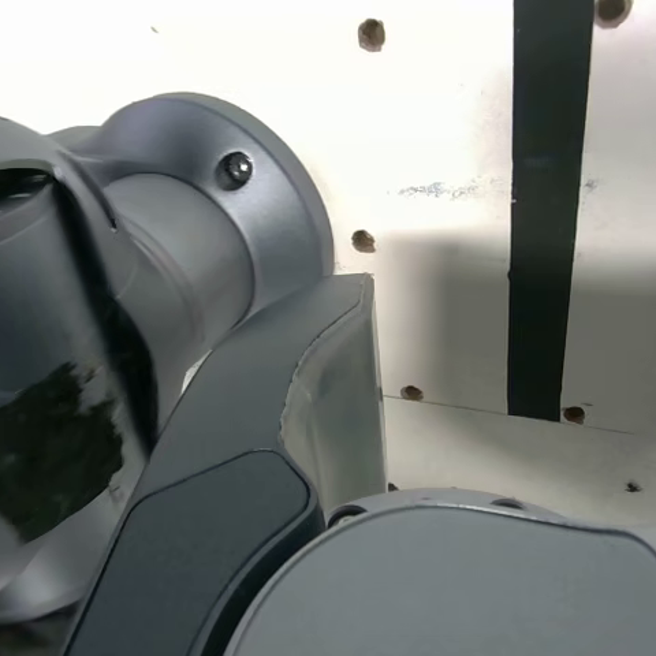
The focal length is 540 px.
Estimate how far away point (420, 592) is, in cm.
5.4
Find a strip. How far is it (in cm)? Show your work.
Pixel: (548, 205)
Edges: (511, 209), (577, 210)
Span in the image = √((577 - 511)² + (210 - 209)²) = 66 px
Real span ≈ 2.0 cm
Depth = focal length × real span / span in the image = 540 × 2.0 / 66 = 16.4 cm
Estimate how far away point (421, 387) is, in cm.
22.3
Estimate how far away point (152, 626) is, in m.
0.056
